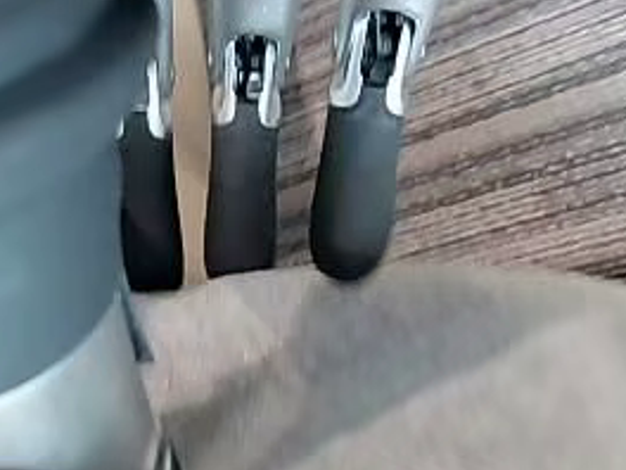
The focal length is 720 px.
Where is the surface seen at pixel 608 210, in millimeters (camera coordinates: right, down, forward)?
(204, -21, 552)

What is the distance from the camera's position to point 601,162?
1.807 ft

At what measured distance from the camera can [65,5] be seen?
52 mm

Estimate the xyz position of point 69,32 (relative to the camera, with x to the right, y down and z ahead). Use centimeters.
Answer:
(-1.9, -1.6, 5.4)

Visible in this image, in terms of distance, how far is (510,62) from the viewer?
568 mm

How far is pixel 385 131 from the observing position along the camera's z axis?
131 millimetres

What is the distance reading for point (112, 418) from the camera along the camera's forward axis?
3.08 inches

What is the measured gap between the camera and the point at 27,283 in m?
0.061

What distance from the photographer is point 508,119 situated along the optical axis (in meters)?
0.573

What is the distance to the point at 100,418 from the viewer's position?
0.077 m

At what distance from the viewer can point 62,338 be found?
68mm

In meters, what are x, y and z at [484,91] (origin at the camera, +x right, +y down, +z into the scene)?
(0.131, -0.112, 0.577)
